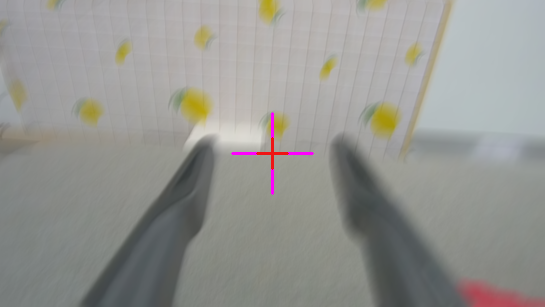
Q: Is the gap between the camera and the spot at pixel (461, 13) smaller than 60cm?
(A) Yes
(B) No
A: B
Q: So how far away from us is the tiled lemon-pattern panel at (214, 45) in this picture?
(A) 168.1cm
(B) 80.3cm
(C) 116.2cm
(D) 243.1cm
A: B
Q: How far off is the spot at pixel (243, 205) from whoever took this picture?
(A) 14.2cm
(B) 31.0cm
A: B
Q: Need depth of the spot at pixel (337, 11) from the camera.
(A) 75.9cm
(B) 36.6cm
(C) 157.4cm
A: A
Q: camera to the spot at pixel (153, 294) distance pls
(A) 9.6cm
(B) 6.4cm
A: B
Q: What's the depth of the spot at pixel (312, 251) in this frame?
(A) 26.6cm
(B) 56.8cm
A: A
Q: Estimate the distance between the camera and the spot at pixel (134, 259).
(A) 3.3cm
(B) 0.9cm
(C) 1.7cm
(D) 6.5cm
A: D
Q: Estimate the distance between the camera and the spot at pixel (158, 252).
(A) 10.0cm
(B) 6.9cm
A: B
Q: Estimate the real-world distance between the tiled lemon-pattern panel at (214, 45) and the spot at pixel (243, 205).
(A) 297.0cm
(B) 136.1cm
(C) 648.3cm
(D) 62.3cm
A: D
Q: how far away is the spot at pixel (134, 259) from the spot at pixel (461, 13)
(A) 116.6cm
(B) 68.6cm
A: A
